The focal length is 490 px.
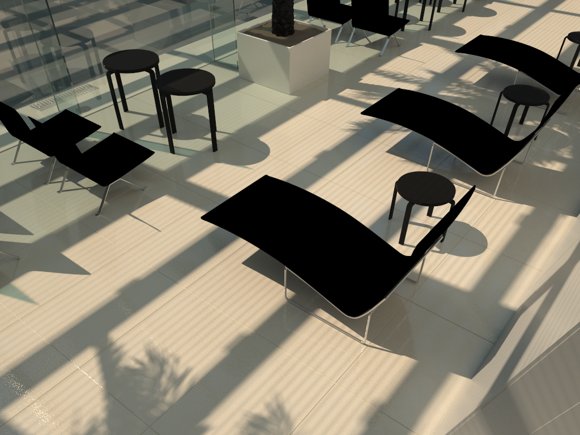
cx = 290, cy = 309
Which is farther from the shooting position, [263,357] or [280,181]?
[280,181]

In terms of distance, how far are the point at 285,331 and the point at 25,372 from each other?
205 centimetres

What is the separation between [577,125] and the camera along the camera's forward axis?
6691 mm

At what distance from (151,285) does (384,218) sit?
2.48 m

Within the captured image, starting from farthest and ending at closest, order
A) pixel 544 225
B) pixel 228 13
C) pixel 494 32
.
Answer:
pixel 494 32 > pixel 228 13 > pixel 544 225

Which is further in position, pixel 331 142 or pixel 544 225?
pixel 331 142

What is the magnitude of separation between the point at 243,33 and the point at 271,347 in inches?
213

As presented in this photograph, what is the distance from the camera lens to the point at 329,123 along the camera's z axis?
21.8ft

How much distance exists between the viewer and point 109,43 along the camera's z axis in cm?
650

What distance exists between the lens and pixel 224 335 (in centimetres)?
408

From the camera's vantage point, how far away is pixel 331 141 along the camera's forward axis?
6318 millimetres

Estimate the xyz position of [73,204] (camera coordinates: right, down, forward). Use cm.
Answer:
(-233, -113, 532)

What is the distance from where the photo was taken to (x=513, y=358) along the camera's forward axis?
2846mm

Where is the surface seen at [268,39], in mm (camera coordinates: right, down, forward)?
(-312, -3852, 7058)

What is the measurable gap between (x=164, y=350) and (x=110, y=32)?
15.9 ft

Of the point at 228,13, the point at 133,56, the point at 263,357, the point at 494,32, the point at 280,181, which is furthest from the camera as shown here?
the point at 494,32

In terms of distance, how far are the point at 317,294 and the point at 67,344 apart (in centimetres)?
213

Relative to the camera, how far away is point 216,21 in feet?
24.8

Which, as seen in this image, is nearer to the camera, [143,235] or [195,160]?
[143,235]

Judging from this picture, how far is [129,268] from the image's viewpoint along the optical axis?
4.64 m

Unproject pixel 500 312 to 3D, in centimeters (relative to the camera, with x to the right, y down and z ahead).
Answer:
(183, 3, 429)

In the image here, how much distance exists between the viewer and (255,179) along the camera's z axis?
18.7 ft

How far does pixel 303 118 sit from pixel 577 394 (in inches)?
217
